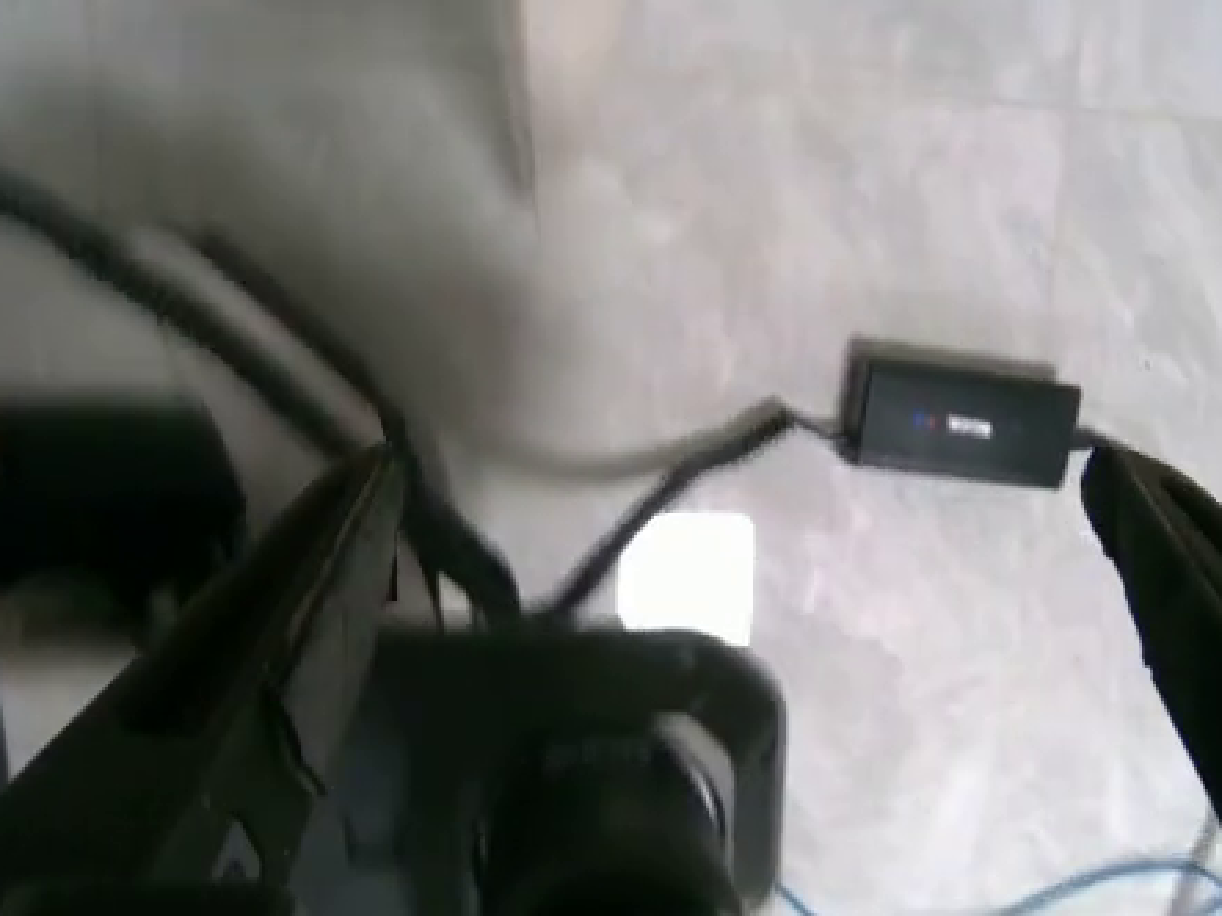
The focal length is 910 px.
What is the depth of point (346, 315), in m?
0.764
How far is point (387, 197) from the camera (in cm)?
74.3
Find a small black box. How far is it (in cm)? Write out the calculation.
Location: (972, 423)
Edges: (847, 405), (1074, 435)
Size in the image = √((1074 − 847)² + (435 − 405)²) = 229 px
Physical size ≈ 21.5 cm
Distance = focal length × physical size / size in the image = 910 × 21.5 / 229 = 85.4 cm
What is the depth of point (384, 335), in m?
0.773
